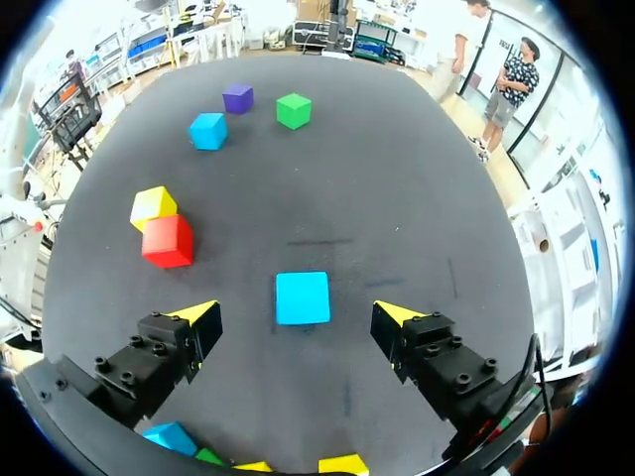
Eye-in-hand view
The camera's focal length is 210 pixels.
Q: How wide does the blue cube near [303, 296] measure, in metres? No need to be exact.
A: 0.03 metres
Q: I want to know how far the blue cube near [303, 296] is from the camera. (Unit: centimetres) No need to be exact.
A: 12 centimetres
